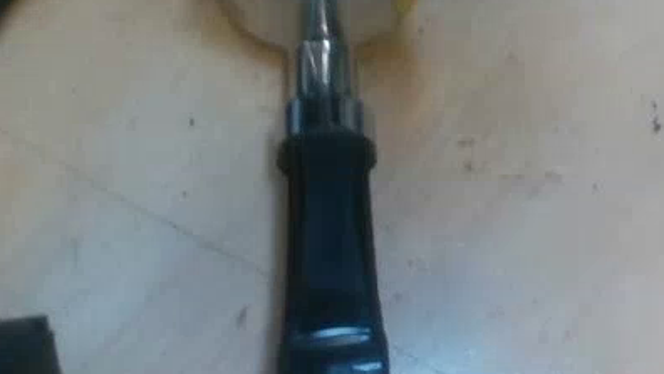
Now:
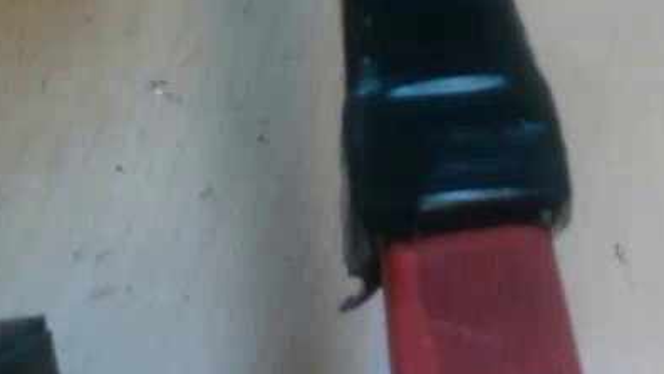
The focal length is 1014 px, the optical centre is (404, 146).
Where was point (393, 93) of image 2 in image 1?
moved
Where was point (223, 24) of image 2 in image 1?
out of view
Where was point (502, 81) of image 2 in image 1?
moved
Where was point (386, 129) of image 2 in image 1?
moved
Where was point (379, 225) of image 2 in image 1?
moved
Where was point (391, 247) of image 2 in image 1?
moved
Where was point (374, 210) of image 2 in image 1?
moved
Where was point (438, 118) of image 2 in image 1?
moved
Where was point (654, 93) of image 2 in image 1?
out of view
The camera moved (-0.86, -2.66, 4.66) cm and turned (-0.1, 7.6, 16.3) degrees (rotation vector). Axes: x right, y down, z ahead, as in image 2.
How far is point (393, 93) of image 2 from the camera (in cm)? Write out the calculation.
Same point in image 1: it moved, so can't triangulate
Depth ≈ 11.4 cm
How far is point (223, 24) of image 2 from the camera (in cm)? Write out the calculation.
Same point in image 1: out of view, so can't triangulate
Depth ≈ 26.3 cm
